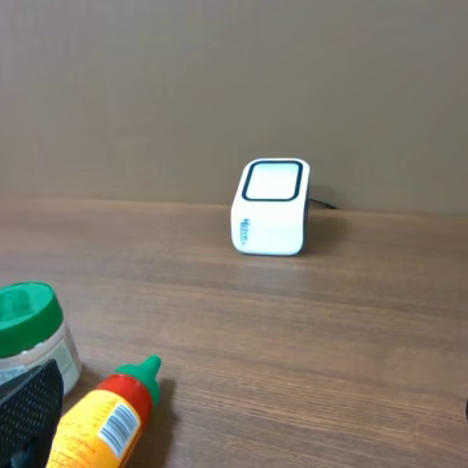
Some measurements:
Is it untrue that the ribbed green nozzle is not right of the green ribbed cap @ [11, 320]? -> yes
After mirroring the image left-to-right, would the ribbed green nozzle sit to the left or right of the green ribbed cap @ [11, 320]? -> left
